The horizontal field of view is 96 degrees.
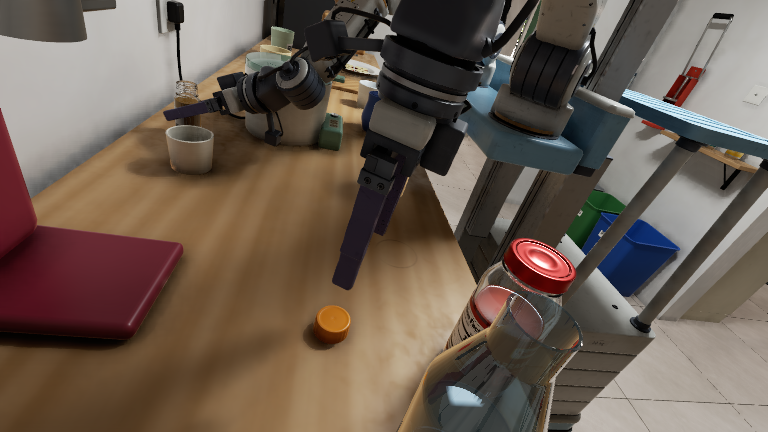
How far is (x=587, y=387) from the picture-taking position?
3.451 ft

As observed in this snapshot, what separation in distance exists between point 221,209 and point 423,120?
40.1cm

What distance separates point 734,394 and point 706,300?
562 millimetres

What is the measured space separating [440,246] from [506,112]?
0.28 metres

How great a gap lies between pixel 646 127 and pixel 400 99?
9.300 feet

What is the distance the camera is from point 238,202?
538 mm

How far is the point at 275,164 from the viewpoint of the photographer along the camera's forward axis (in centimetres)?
67.1

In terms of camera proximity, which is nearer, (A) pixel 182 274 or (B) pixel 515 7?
(A) pixel 182 274

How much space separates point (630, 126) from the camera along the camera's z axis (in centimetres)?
249.1

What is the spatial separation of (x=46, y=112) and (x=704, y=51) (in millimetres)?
2981

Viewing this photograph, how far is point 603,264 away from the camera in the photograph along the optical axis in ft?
6.92

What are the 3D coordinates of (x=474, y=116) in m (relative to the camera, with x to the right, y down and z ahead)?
(0.169, -0.186, 0.651)

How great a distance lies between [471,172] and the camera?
3.40 metres

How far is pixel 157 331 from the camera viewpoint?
0.33 meters

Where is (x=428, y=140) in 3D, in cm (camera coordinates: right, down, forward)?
(3.0, -5.1, 23.5)

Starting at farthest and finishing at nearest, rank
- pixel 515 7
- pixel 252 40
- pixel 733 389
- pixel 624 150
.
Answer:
1. pixel 515 7
2. pixel 624 150
3. pixel 733 389
4. pixel 252 40

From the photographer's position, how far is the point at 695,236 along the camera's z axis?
196.8 centimetres

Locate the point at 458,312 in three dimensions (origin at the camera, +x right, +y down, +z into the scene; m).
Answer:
(0.098, 0.127, 0.456)

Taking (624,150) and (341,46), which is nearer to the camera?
(341,46)

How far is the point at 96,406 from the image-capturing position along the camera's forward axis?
270 millimetres

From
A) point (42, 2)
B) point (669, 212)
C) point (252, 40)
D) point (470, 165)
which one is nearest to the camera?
point (42, 2)

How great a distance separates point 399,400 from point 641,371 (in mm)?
1937

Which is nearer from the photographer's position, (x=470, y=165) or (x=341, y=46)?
(x=341, y=46)
